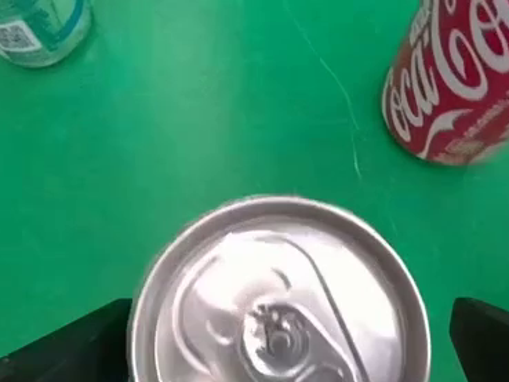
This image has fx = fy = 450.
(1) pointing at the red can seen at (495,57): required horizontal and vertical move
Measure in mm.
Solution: right by 59 mm, up by 61 mm
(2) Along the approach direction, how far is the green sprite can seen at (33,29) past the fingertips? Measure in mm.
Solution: 125 mm
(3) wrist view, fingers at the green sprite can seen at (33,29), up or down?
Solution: up
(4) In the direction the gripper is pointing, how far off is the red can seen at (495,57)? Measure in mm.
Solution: 50 mm
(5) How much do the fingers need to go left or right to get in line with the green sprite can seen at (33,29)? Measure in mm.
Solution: left by 114 mm
